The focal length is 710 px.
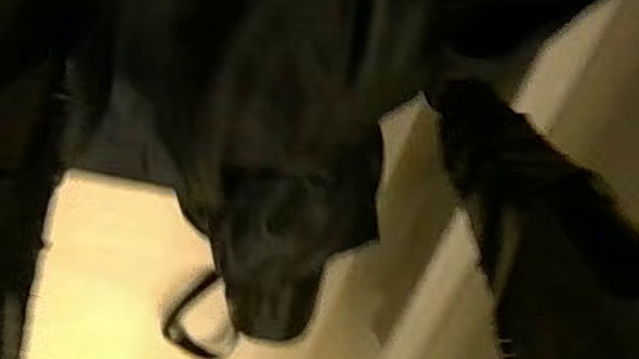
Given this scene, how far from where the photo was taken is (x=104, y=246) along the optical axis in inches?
13.26

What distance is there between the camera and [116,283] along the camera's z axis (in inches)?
13.85

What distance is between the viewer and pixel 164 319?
0.367 m

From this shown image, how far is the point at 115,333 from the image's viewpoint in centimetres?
37.1
